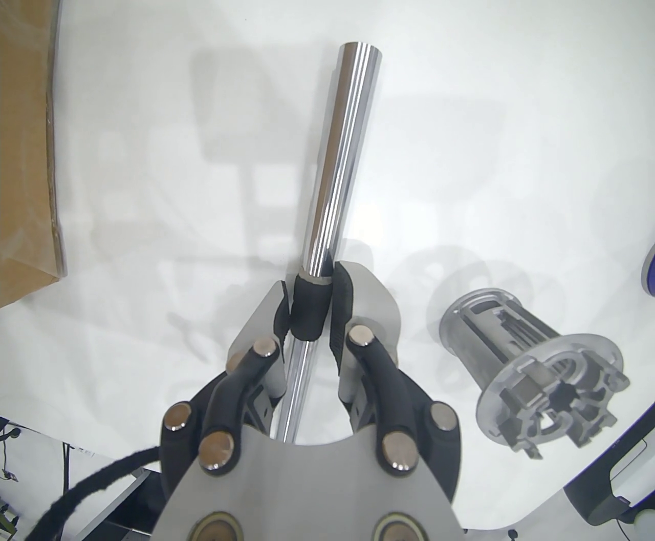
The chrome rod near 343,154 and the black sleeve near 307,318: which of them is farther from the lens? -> the black sleeve
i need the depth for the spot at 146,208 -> 13.4 cm
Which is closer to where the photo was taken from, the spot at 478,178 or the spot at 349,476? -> the spot at 349,476
